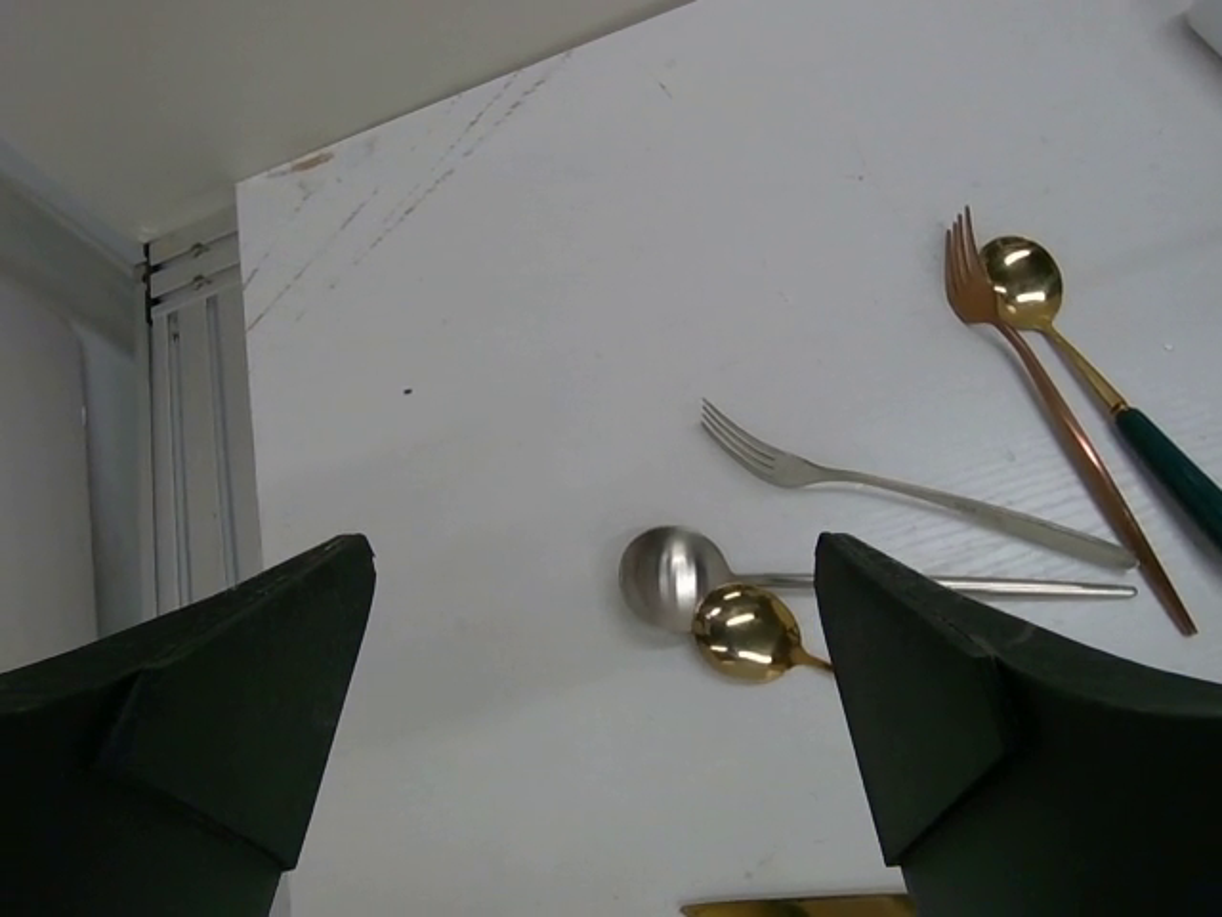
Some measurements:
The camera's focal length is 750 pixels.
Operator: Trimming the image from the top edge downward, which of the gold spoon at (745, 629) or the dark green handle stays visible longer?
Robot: The gold spoon.
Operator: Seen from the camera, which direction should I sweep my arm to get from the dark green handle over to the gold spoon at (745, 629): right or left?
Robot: Left.
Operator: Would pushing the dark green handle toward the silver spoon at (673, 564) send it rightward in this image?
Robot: No.
